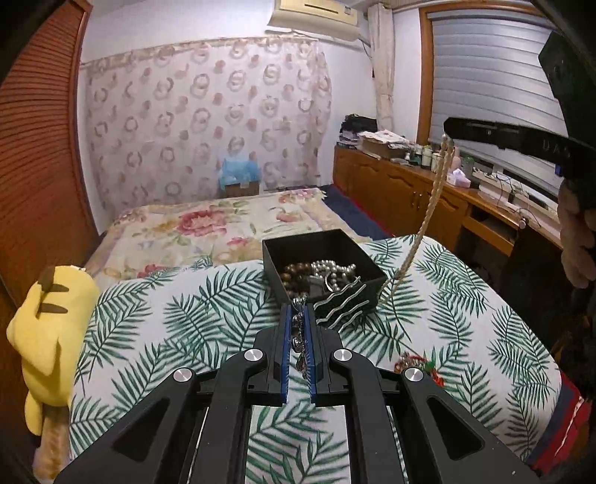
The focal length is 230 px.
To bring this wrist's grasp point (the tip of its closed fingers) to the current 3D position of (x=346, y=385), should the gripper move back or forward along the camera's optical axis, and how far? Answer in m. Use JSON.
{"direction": "back", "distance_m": 0.062}

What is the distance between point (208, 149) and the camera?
174.7 cm

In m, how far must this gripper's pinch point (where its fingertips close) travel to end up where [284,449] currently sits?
0.139

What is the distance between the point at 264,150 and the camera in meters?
1.951

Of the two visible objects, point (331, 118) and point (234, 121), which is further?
point (331, 118)

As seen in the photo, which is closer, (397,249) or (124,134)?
(397,249)

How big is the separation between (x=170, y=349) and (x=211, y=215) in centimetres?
104.1

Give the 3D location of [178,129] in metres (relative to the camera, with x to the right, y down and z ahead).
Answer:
(-1.010, -1.045, 1.537)

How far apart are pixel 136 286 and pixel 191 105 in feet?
6.097

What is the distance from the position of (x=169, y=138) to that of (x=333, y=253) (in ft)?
6.255

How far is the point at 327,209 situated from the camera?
129.1 centimetres

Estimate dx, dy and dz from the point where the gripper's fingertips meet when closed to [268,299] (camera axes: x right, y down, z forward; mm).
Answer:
(-40, 28, 173)

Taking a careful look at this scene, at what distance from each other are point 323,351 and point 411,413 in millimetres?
44

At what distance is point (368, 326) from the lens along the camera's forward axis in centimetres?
27.0

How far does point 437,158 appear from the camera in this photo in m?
1.373

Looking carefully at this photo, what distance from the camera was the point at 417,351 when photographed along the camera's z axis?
0.233 metres

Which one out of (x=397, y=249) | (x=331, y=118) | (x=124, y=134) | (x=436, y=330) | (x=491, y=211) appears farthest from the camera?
(x=331, y=118)

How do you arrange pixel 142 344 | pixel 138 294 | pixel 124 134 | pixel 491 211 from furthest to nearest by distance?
pixel 124 134 > pixel 491 211 > pixel 138 294 > pixel 142 344

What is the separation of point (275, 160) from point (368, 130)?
944 mm

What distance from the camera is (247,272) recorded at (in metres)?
0.346

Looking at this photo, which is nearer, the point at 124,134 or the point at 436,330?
the point at 436,330

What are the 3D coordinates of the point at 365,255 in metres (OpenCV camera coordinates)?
(0.094, 0.003, 0.307)

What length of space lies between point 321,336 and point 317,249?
0.876 ft

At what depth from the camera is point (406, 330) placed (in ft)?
0.859

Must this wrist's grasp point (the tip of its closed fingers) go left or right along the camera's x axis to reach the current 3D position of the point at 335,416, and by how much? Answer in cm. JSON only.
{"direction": "right", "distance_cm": 3.5}

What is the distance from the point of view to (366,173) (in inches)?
71.98

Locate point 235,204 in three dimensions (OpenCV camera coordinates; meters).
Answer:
(-0.358, -0.281, 1.274)
